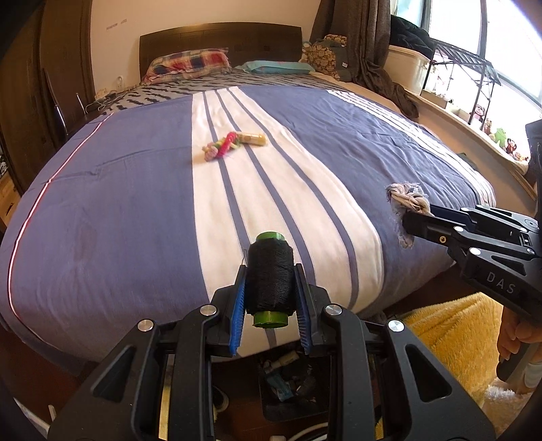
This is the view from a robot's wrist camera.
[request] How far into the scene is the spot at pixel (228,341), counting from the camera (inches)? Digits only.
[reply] 2.5
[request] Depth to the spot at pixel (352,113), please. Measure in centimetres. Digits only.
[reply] 62.0
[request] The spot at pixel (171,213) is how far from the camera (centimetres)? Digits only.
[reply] 23.2
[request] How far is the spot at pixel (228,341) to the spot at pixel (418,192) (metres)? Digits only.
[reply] 0.171
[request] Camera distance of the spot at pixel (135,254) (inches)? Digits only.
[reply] 7.4
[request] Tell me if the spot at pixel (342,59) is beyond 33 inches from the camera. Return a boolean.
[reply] true
